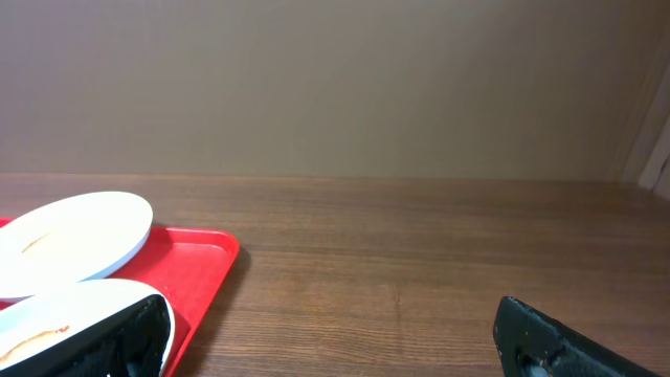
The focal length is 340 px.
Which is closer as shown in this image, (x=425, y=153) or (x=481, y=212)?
(x=481, y=212)

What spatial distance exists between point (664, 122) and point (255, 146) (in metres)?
0.690

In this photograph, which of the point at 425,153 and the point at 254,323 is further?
the point at 425,153

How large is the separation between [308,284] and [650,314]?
343 mm

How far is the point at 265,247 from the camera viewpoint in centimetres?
43.1

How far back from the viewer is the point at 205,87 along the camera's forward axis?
0.566 m

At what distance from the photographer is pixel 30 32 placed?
540 mm

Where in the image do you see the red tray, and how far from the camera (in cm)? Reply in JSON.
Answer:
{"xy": [194, 257], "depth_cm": 40.9}

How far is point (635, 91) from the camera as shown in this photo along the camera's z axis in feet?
1.773

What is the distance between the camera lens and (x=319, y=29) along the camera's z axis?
1.710 ft

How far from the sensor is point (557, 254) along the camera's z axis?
41.7 centimetres

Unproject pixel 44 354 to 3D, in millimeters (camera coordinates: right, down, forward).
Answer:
(-52, 30, 61)

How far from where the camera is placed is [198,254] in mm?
413

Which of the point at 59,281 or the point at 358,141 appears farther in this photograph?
the point at 358,141

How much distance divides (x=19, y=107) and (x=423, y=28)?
703 mm

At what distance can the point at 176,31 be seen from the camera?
0.530 m

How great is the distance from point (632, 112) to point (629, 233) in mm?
226

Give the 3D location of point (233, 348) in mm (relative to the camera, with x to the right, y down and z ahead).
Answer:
(-86, 141, 296)
